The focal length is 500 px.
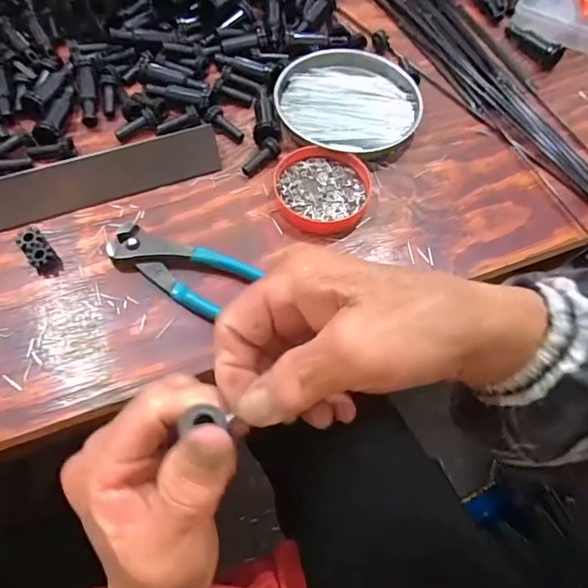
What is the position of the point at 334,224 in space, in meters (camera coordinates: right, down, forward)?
(0.033, -0.057, 0.404)

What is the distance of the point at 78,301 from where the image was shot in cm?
36.6

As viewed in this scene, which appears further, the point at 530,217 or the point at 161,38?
the point at 161,38

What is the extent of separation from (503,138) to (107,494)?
0.444 m

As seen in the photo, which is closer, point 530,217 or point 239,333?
point 239,333

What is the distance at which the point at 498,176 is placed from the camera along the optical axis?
17.44 inches

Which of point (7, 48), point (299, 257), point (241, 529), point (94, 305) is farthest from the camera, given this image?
point (241, 529)

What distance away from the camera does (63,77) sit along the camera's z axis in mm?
463

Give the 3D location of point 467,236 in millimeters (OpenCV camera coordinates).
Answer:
(144, -47, 409)

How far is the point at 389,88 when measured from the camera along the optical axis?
1.580ft

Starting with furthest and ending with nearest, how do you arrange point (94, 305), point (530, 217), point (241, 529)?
point (241, 529), point (530, 217), point (94, 305)

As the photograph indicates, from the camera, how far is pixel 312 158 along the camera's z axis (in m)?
0.439

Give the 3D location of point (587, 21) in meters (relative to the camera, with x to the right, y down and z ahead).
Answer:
(0.311, -0.289, 0.525)

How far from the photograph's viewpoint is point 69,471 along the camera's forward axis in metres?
0.204

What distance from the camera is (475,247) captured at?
40.5cm

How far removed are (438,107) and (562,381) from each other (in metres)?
0.352

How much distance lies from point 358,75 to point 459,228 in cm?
19.8

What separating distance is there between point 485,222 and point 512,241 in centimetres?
2.6

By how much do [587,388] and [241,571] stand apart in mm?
512

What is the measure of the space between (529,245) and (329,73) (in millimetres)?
255

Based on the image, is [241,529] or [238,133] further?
[241,529]

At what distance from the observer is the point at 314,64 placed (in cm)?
48.7

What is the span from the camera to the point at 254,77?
469 millimetres
